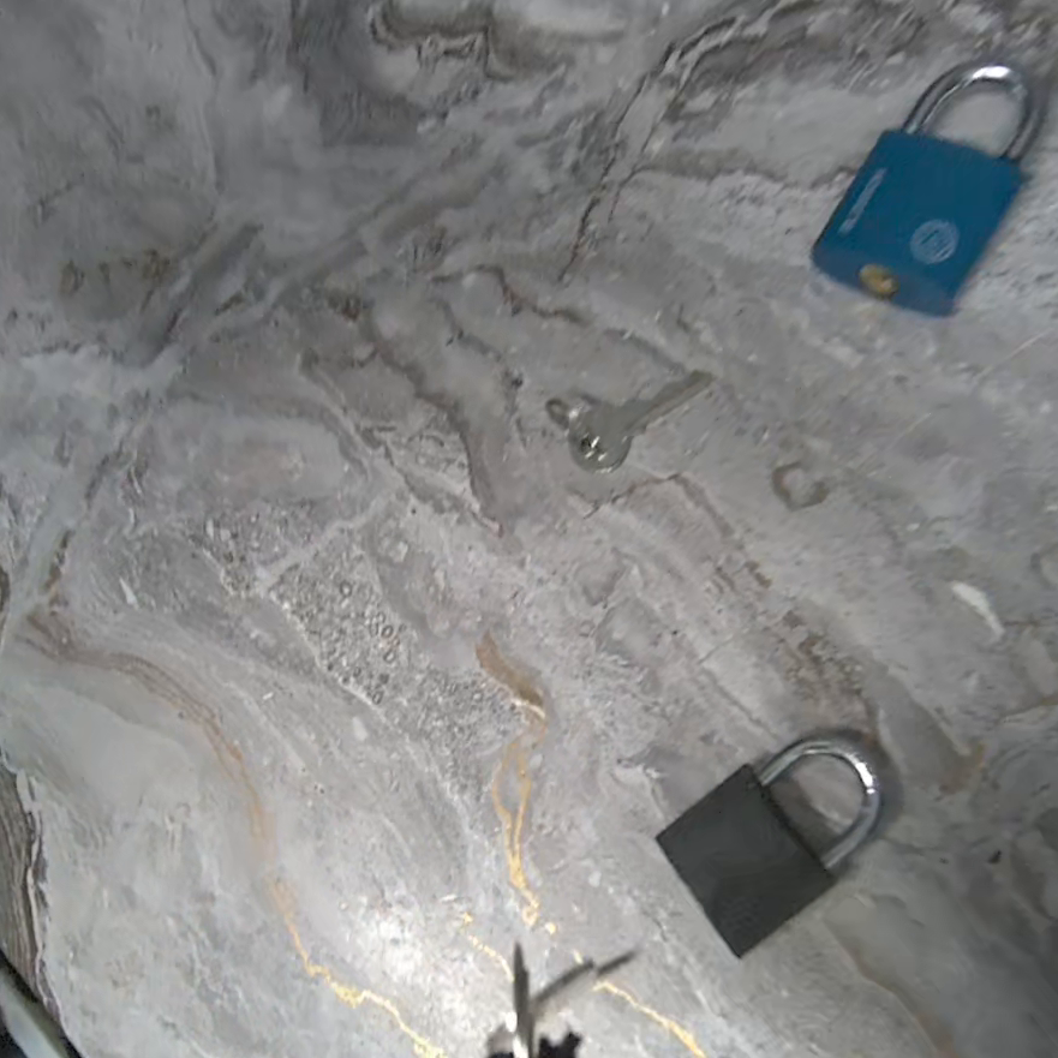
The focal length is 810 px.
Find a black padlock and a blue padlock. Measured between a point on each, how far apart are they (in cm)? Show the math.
Black padlock: at (733, 844), depth ≈ 18.7 cm
Blue padlock: at (925, 203), depth ≈ 19.9 cm
Difference in the image plane ≈ 15.4 cm
Depth difference = 19.9 - 18.7 = 1.2 cm
Total distance = √(difference in the image plane² + depth difference²) = √(15.4² + 1.2²) = 15.4 cm
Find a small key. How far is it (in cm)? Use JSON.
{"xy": [605, 424], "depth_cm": 23.2}
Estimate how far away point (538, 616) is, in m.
0.228
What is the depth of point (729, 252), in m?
0.230
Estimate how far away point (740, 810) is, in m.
0.188
